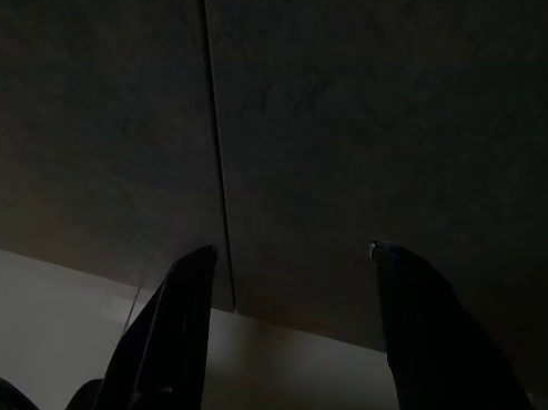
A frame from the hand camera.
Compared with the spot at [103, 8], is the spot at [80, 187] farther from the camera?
yes

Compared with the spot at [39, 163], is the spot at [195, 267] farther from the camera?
no

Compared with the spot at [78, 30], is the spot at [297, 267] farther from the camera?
yes

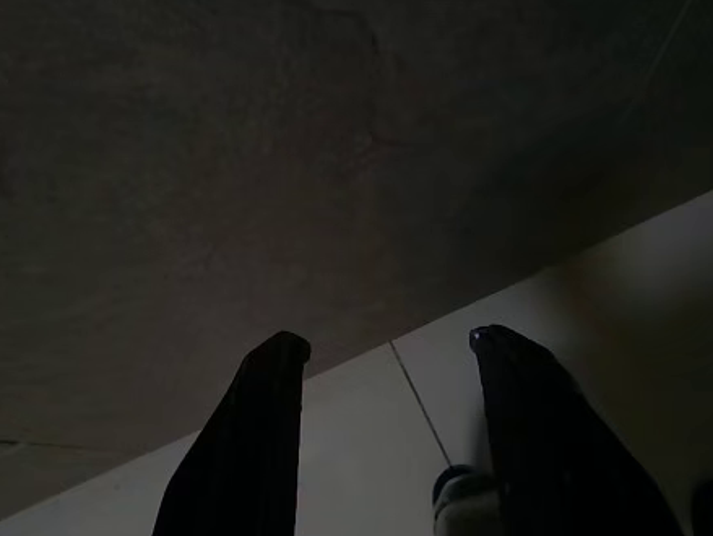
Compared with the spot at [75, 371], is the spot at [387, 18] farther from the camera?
no

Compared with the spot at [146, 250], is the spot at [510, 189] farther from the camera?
yes

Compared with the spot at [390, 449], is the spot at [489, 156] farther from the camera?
no

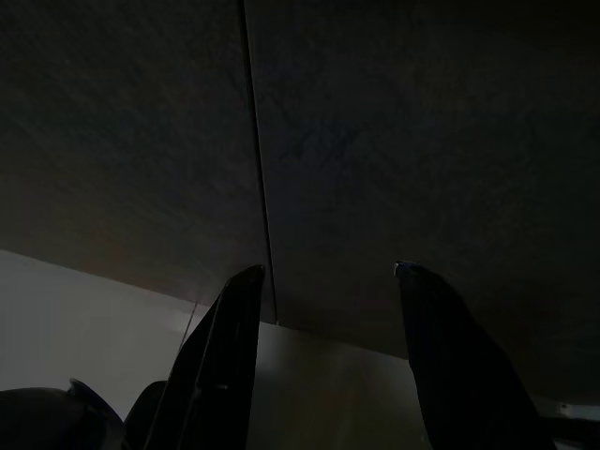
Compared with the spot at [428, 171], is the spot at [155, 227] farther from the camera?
yes

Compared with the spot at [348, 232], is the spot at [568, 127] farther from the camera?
no

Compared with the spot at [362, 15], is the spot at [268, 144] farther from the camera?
yes

